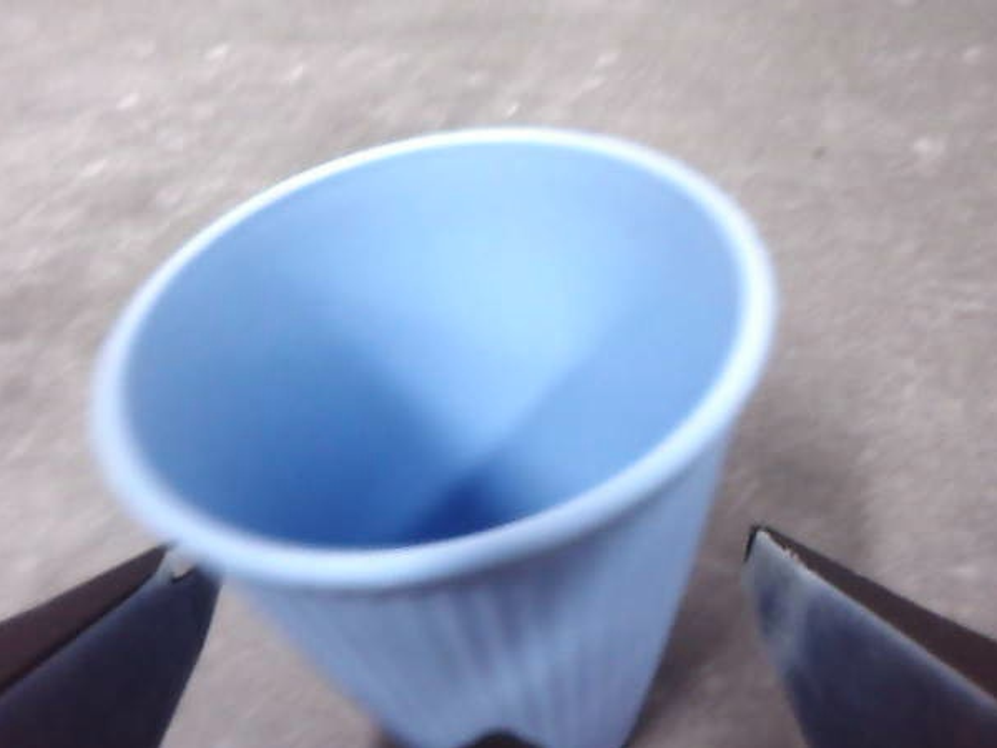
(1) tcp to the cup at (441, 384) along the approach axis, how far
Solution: 24 mm
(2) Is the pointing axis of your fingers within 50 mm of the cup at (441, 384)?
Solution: yes
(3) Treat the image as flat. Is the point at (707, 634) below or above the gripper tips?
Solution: below
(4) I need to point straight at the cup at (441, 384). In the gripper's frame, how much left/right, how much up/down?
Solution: left by 9 mm, up by 21 mm
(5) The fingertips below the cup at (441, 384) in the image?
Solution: yes
